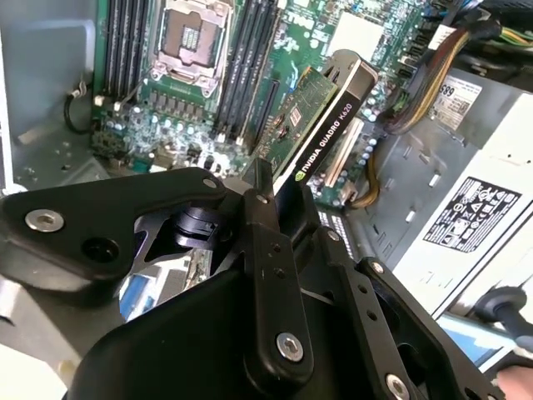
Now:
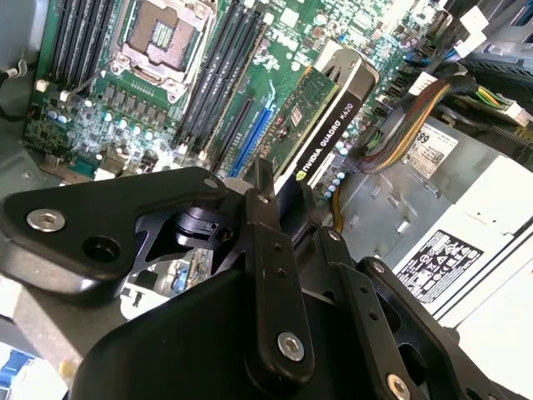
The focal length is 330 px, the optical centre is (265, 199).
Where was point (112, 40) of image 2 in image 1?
[149, 50]
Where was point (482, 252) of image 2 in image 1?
[520, 195]
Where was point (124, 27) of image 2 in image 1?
[157, 37]
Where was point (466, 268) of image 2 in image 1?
[505, 213]
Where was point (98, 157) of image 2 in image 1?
[151, 155]
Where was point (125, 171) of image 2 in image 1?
[174, 165]
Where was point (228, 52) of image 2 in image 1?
[250, 42]
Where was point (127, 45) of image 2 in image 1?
[162, 52]
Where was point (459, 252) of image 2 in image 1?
[494, 198]
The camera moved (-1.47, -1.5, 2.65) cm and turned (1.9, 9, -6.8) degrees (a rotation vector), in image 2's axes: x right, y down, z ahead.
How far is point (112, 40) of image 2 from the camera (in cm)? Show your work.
In image 1: (149, 50)
Lens distortion: small
Without the rotation = (149, 50) rotated by (-1.9, -9, 6.8) degrees = (109, 37)
Parallax in x = 109 - 112 = -3 px, too small to triangulate
Estimated depth ~ 29.5 cm
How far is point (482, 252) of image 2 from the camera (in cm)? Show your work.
In image 1: (520, 195)
Lens distortion: small
Without the rotation = (520, 195) rotated by (-1.9, -9, 6.8) degrees = (444, 230)
Parallax in x = 444 - 482 = -38 px
Pixels from centre = 444 - 265 = 179 px
Depth = (focal length * move right - pixels from centre * move ahead) / parallax = (330 * (-1.47) - 179 * 2.65) / (-38) = (-485.1 - 474.35) / (-38) = -959.45 / (-38) = 25.2 cm
